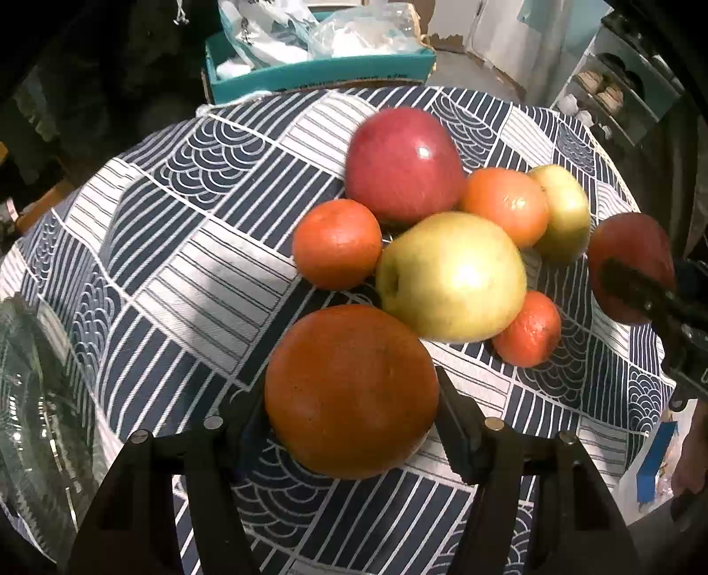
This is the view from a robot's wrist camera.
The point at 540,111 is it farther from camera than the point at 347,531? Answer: Yes
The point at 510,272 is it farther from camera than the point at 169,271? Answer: No
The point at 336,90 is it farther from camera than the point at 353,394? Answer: Yes
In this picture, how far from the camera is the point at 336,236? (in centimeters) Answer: 11.9
